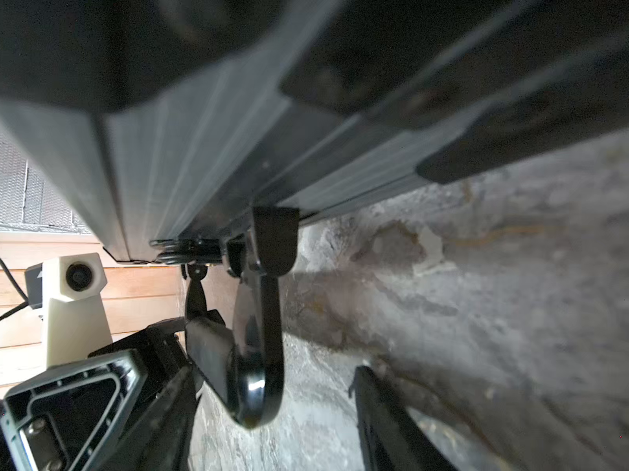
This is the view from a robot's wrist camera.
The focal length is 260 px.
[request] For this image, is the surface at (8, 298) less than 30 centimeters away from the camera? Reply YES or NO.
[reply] NO
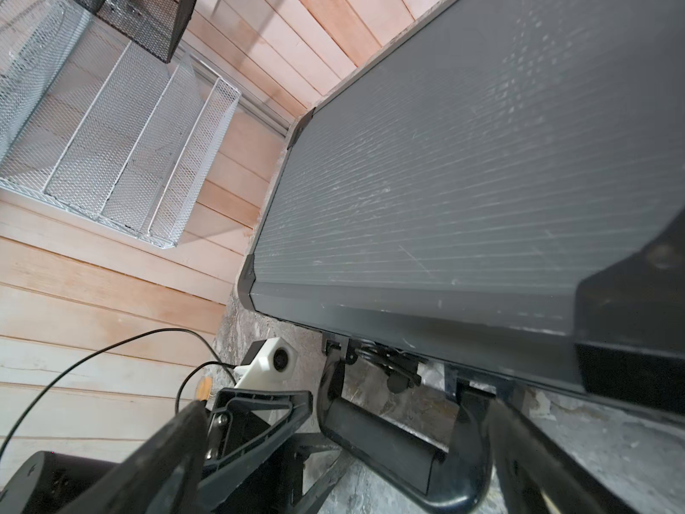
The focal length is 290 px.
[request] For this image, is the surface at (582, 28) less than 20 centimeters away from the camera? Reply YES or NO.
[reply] YES
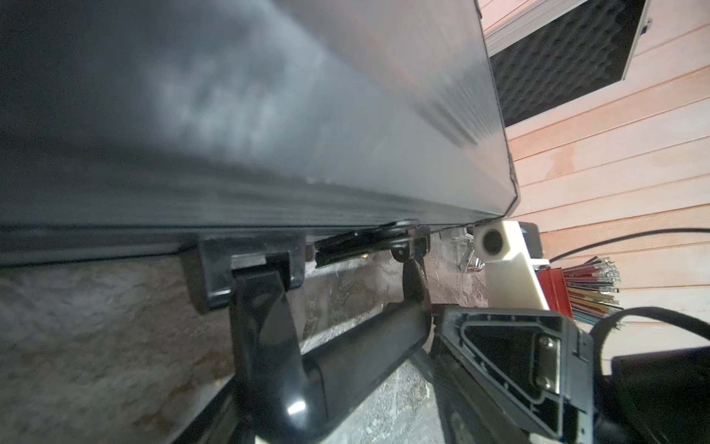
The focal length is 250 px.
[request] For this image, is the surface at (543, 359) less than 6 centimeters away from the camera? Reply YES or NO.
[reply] NO
